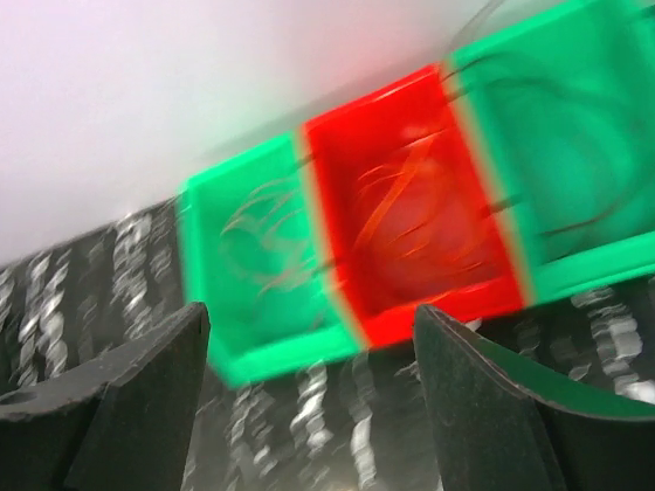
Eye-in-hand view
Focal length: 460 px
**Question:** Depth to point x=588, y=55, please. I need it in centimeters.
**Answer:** 35.0 cm.

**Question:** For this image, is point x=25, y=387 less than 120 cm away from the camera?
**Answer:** Yes.

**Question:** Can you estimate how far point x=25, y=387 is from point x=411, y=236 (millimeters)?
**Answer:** 495 mm.

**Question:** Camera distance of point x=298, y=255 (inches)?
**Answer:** 16.6 in.

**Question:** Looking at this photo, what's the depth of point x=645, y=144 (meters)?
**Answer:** 0.333 m.

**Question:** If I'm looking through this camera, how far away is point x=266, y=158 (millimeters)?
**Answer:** 385 mm.

